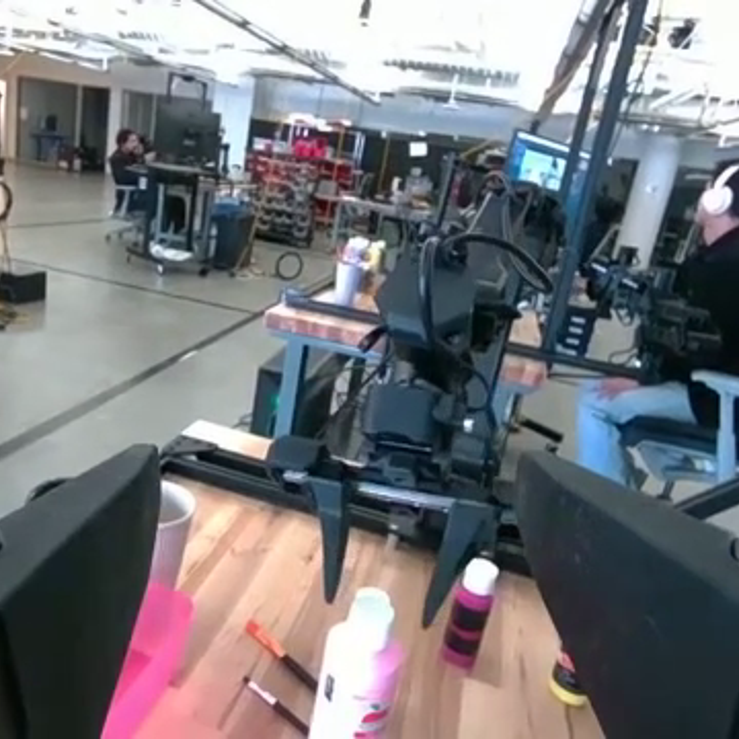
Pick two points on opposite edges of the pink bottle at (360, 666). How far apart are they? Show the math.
Real size ≈ 4.8 cm
Edge pixels: (323, 659), (397, 674)
Size in the image = √((397 - 323)² + (674 - 659)²) = 76 px
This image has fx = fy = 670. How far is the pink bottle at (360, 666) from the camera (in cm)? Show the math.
Distance from the camera = focal length · real size / size in the image = 670 · 4.8 / 76 = 42.3 cm
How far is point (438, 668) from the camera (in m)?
0.614
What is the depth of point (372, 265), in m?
2.360
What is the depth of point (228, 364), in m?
4.212
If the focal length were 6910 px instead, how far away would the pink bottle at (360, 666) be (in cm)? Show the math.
Distance from the camera = focal length · real size / size in the image = 6910 · 4.8 / 76 = 436.4 cm
